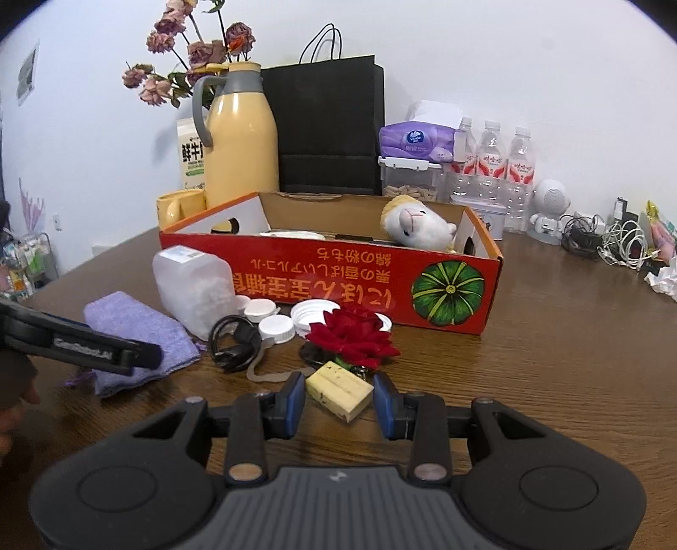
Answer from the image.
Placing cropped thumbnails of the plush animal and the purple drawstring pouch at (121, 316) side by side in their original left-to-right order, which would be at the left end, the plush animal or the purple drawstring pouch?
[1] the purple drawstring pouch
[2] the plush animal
[1] the purple drawstring pouch
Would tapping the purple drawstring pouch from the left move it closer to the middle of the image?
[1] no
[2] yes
[2] yes
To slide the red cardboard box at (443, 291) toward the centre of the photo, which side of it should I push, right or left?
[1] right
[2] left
[1] right
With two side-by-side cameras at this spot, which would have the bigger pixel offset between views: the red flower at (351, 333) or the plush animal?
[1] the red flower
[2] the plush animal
[1] the red flower
